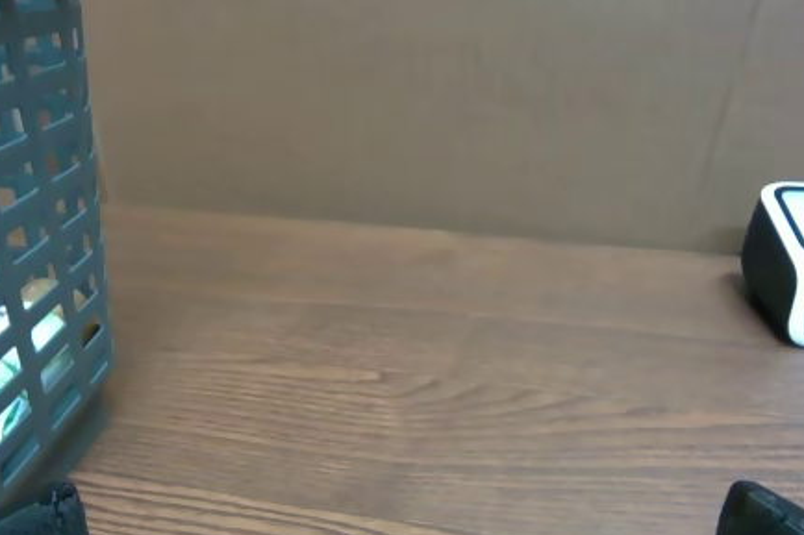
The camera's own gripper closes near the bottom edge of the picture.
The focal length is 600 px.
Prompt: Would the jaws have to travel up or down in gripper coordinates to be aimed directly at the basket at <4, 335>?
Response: down

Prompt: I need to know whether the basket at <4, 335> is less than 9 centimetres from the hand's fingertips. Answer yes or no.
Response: no

